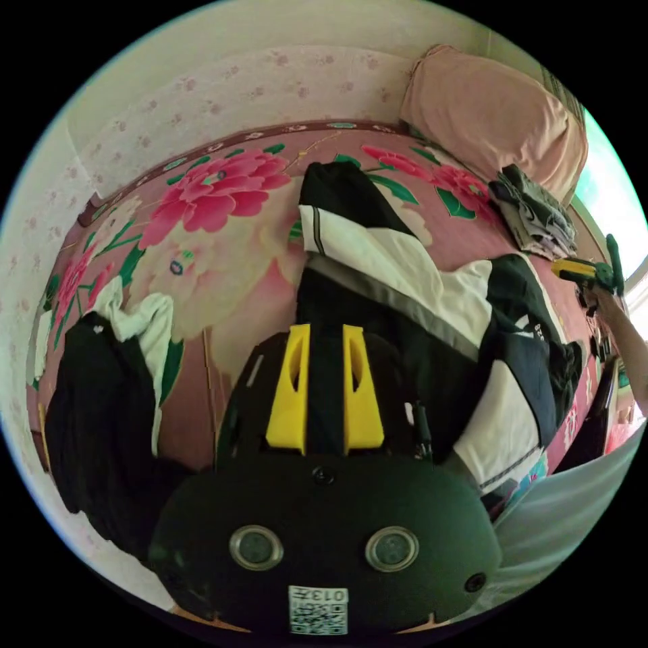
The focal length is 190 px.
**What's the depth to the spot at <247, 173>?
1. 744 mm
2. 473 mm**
2

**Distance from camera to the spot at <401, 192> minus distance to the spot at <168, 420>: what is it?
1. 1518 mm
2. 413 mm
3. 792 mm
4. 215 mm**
4

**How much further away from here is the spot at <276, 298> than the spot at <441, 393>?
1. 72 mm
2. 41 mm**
1

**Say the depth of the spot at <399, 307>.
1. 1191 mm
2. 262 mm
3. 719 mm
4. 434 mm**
2

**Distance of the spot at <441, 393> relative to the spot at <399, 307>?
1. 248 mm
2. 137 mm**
2

